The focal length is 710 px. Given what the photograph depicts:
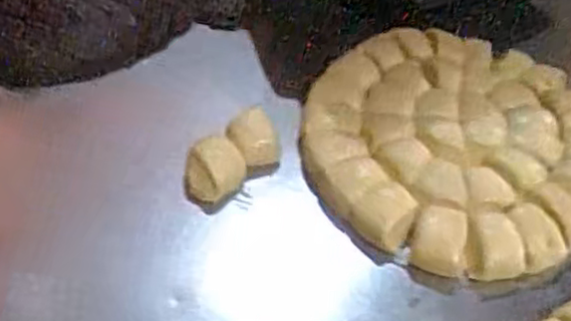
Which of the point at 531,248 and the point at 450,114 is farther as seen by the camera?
the point at 450,114

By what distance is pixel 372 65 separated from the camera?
0.754 meters

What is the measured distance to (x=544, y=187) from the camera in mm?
665

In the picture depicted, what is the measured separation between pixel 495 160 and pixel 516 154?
28 mm

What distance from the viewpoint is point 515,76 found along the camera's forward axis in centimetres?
78.3

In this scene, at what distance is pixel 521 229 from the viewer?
0.634 m

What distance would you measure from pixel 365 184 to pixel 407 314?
12.5 cm

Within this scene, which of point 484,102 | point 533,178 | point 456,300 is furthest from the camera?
point 484,102

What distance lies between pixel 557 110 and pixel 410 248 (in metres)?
0.253

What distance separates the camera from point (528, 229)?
634 millimetres

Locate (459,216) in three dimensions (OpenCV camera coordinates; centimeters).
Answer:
(15.8, 5.1, 64.0)

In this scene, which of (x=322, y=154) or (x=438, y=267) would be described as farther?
(x=322, y=154)

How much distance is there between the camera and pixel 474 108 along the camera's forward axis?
0.734 meters

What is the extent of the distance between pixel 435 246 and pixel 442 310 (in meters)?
0.056

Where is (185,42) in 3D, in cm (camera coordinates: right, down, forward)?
(-11.1, -13.2, 80.4)

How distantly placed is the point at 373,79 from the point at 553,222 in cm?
23.7

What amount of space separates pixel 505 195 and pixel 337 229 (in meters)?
0.160

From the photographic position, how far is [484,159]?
67.7 cm

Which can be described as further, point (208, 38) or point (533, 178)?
point (208, 38)

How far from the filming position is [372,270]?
24.60 inches

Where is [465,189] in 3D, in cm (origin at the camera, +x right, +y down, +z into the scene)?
(16.6, 2.7, 65.2)

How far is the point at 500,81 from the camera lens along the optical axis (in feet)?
2.558

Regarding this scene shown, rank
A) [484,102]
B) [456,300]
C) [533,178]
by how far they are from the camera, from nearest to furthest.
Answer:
1. [456,300]
2. [533,178]
3. [484,102]
